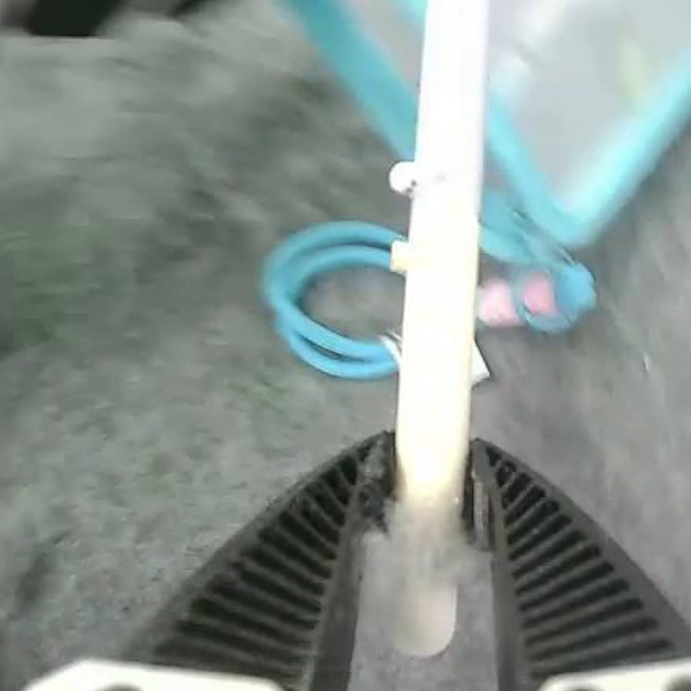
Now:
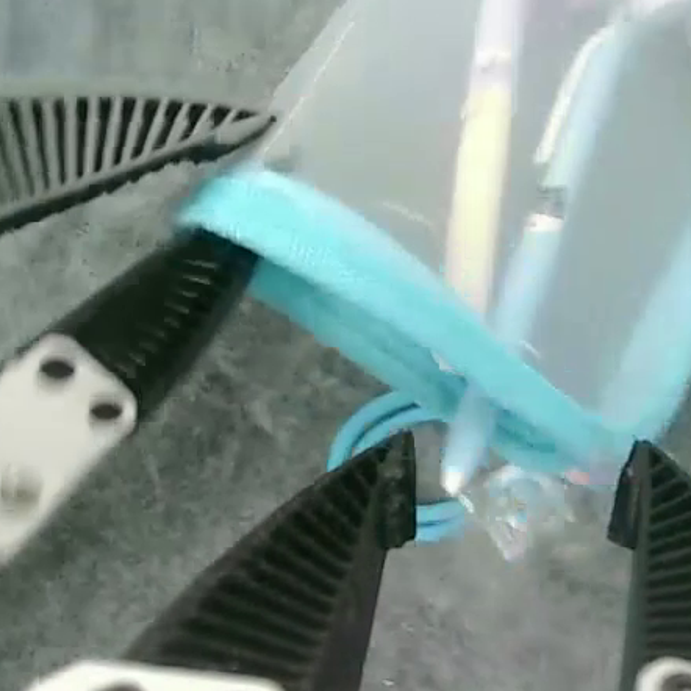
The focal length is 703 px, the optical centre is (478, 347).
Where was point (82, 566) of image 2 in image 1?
[26, 363]
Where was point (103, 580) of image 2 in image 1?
[46, 380]
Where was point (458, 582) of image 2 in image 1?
hidden
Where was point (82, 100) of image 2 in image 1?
out of view
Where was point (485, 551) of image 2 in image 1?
hidden
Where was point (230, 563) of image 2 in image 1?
on the gripper
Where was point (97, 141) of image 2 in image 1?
out of view
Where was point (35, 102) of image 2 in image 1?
out of view
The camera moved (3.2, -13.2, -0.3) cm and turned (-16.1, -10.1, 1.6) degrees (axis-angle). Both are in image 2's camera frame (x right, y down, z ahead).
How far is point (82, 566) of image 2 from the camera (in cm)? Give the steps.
Match in image 1: (26, 363)
Lens distortion: small
Corrected for the turn = (26, 363) rotated by (16.1, 10.1, -1.6) degrees = (173, 179)
Shift in y = 179 - 566 = -387 px
Pixels from centre = 179 - 347 = -168 px
Depth = (focal length × move down - pixels from centre × move ahead) / shift = (703 × (-13.2) - (-168) × (-0.3)) / (-387) = (-9279.6 - 50.4) / (-387) = -9330 / (-387) = 24.1 cm
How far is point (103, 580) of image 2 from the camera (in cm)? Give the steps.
Match in image 1: (46, 380)
Lens distortion: small
Corrected for the turn = (46, 380) rotated by (16.1, 10.1, -1.6) degrees = (193, 195)
Shift in y = 195 - 580 = -385 px
Pixels from centre = 195 - 347 = -152 px
Depth = (focal length × move down - pixels from centre × move ahead) / shift = (703 × (-13.2) - (-152) × (-0.3)) / (-385) = (-9279.6 - 45.6) / (-385) = -9325.2 / (-385) = 24.2 cm
